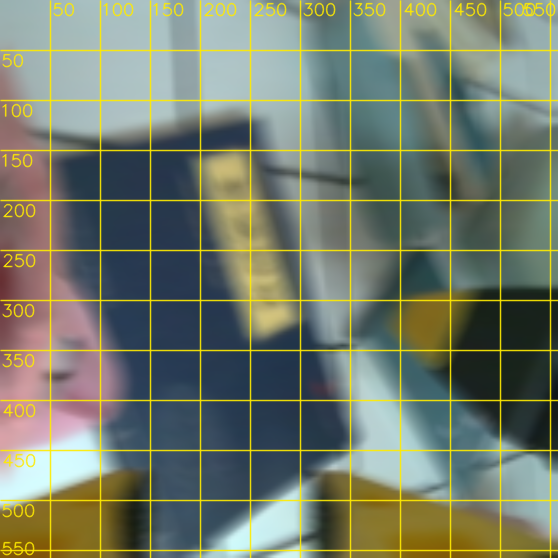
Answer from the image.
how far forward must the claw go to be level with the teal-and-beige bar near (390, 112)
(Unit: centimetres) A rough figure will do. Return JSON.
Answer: {"estimate_cm": 26}
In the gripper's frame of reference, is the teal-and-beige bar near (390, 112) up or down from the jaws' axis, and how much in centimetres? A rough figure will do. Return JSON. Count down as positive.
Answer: {"down_cm": -3}
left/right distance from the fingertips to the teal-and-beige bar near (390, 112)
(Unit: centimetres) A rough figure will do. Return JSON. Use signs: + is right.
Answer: {"right_cm": 9}
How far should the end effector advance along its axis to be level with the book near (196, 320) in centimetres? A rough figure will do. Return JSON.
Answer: {"estimate_cm": 15}
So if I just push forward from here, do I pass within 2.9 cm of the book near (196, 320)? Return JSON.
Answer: {"estimate": false}
